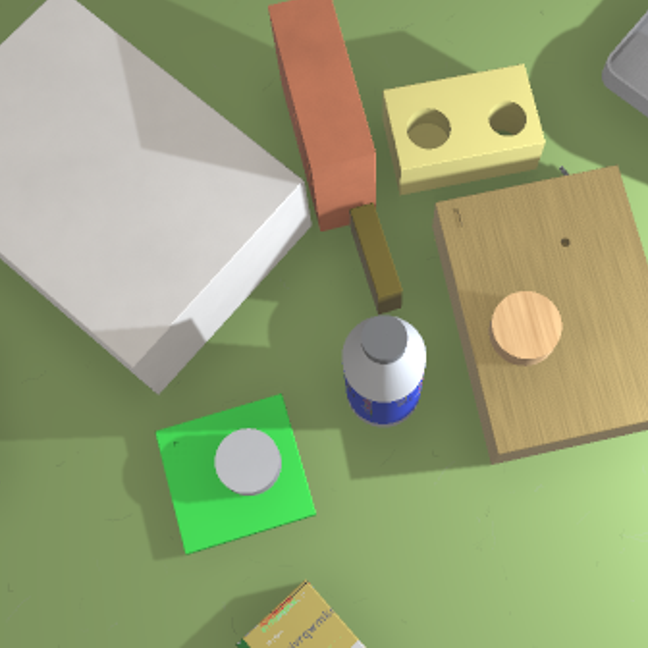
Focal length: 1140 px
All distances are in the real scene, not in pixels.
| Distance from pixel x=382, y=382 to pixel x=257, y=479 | 5.9 inches |
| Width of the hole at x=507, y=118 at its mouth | 1.2 inches |
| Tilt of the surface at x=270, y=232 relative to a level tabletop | 89 degrees |
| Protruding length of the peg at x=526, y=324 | 0.9 inches |
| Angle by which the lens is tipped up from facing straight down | 15 degrees |
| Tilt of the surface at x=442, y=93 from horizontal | 0 degrees |
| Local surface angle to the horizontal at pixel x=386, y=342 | 0 degrees |
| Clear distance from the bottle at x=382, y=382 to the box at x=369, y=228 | 1.3 inches |
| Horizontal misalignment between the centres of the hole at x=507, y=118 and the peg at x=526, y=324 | 7.0 inches |
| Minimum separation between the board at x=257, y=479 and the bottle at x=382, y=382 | 1.9 inches |
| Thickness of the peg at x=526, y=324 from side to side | 2.0 inches |
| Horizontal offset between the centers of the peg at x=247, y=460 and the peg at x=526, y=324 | 9.0 inches |
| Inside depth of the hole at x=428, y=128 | 1.1 inches |
